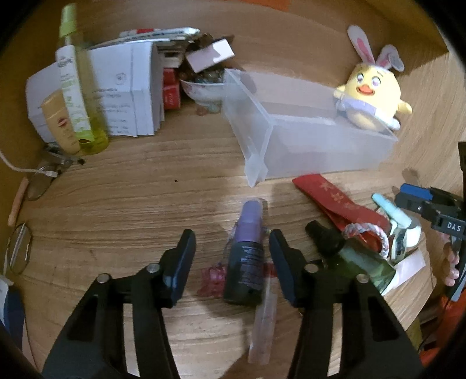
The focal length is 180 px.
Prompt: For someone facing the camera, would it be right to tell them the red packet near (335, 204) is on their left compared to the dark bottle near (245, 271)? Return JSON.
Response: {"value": "yes"}

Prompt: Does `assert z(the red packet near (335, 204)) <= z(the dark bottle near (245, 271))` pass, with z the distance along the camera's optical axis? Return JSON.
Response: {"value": "no"}

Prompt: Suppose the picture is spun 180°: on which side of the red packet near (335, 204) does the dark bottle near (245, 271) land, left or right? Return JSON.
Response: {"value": "right"}

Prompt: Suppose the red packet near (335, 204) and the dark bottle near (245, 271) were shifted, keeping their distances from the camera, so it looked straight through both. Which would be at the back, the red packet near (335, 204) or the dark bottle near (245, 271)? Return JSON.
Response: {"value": "the red packet"}

